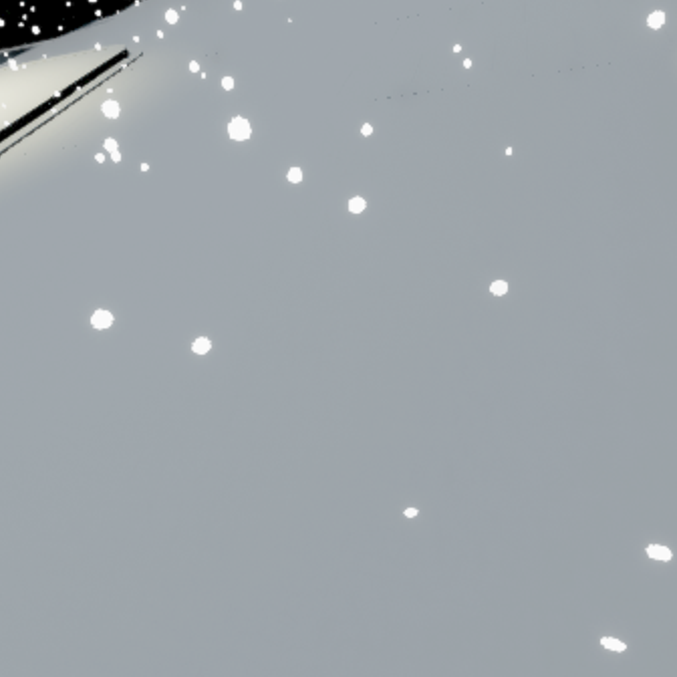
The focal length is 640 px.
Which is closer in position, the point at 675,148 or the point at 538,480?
the point at 538,480

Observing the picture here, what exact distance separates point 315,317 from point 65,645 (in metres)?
3.74

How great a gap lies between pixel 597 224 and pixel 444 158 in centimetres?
290

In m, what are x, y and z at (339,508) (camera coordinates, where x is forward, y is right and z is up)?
(4.41, 0.01, -1.21)

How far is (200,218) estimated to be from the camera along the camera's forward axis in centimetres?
928

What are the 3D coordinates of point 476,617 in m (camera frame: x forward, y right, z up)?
(3.53, 0.80, -1.61)

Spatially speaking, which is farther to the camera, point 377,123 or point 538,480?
point 377,123

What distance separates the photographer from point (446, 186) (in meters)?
8.45

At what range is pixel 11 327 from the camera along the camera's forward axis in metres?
7.78

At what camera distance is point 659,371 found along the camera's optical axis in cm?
491

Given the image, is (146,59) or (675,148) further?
(146,59)

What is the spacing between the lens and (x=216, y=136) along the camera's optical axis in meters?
12.3

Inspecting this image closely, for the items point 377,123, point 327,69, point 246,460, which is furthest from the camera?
point 327,69

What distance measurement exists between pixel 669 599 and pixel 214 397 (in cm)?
390

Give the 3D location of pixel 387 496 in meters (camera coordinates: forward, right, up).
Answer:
(4.42, 0.35, -1.12)

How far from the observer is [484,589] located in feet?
12.0

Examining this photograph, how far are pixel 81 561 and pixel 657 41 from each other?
11.7 m

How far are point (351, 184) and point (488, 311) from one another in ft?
12.5

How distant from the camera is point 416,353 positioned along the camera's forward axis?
572cm

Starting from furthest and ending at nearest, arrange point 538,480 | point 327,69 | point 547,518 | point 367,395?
point 327,69 → point 367,395 → point 538,480 → point 547,518

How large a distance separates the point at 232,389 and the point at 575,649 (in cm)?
360

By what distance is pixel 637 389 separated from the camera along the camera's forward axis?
480 centimetres

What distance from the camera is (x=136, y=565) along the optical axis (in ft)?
14.3
